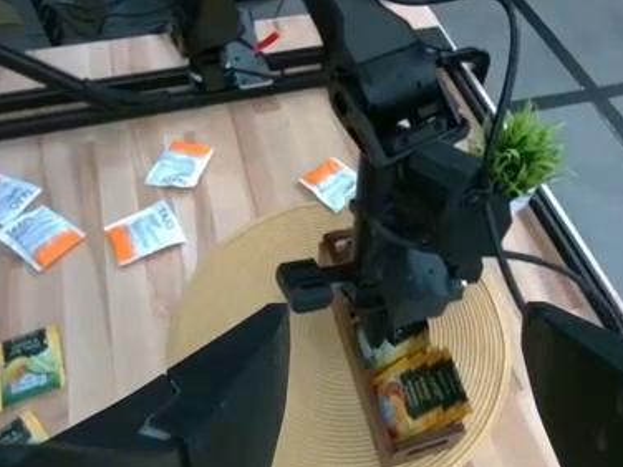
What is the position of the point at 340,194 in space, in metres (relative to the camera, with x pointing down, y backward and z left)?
(-0.051, -0.707, -0.039)

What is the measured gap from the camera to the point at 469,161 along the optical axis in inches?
14.21

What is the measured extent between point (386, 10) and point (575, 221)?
1.58 m

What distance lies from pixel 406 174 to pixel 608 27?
8.257ft

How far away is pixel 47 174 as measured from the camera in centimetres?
73.4

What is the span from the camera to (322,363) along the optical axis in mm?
578

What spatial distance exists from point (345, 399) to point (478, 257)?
247 mm

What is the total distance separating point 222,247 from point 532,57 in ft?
6.64

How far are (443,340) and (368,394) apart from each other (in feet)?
0.39

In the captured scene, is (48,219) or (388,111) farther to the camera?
(48,219)

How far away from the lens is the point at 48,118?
30.47 inches

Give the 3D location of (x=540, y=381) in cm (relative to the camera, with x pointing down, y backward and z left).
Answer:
(2.8, -9.9, -4.4)

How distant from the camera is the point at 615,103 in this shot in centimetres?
206.0

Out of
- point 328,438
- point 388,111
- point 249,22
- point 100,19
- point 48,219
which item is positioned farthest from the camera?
point 100,19

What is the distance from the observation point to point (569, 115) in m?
2.02

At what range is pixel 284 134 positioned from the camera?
2.540 feet

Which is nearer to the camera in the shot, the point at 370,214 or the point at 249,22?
the point at 370,214

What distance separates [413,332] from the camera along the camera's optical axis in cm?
51.3

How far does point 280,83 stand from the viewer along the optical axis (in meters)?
0.81

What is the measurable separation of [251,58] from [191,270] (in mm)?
341

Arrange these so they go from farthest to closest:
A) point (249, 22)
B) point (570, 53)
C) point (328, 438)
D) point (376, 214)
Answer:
point (570, 53) → point (249, 22) → point (328, 438) → point (376, 214)

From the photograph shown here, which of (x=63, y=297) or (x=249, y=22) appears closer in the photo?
(x=63, y=297)

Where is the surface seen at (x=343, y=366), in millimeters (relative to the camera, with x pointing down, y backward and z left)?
(142, -575, -36)
